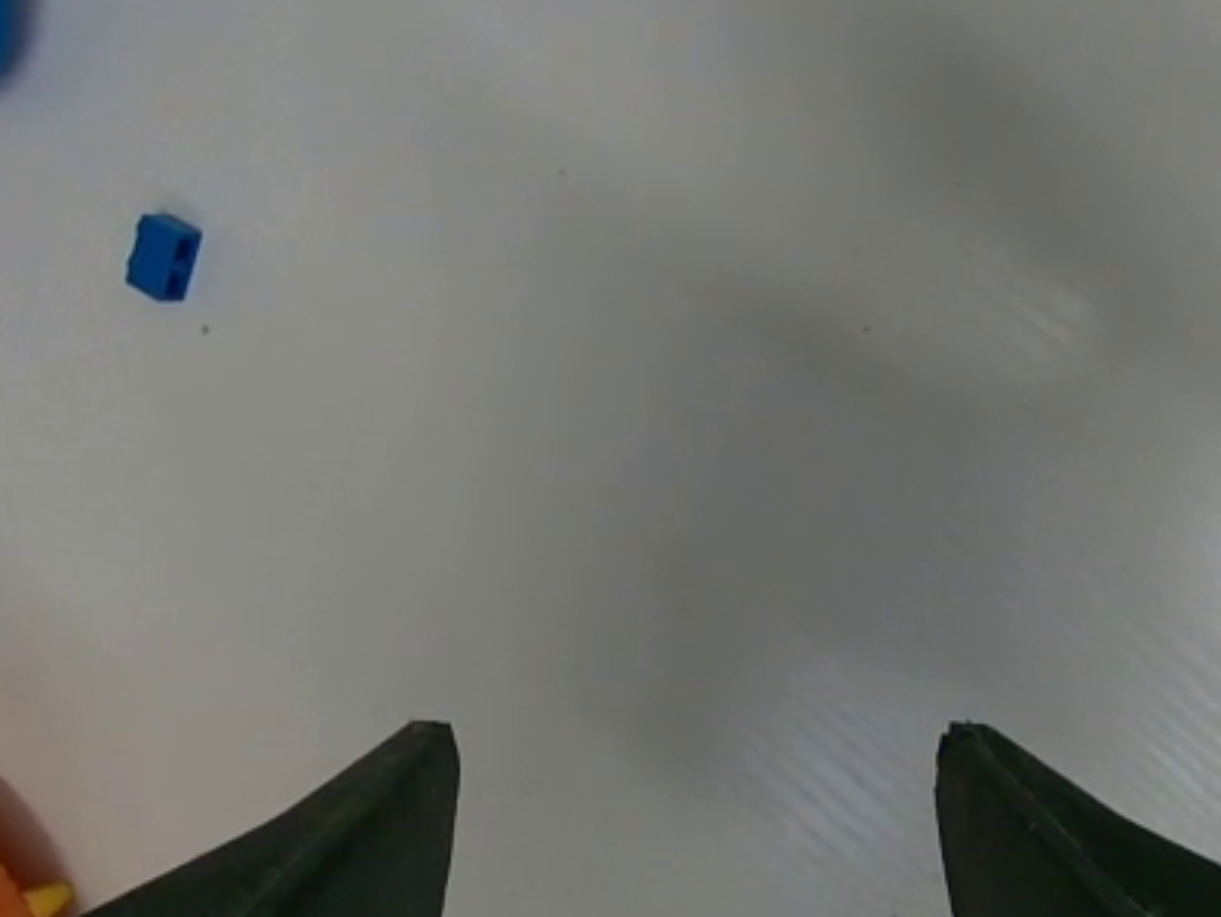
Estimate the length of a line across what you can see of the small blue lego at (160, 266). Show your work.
Physical span ≈ 1.8 cm
Endpoints: (153, 298), (172, 215)
Apparent span = √((172 - 153)² + (298 - 215)²) = 85 px
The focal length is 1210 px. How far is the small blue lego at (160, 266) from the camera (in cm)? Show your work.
Depth = focal length × physical span / apparent span = 1210 × 1.8 / 85 = 25.6 cm
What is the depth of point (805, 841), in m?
0.241
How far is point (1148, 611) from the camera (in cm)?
21.0
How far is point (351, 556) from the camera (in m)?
0.260
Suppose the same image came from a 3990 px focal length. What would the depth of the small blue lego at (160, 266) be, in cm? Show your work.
Depth = focal length × physical span / apparent span = 3990 × 1.8 / 85 = 84.5 cm
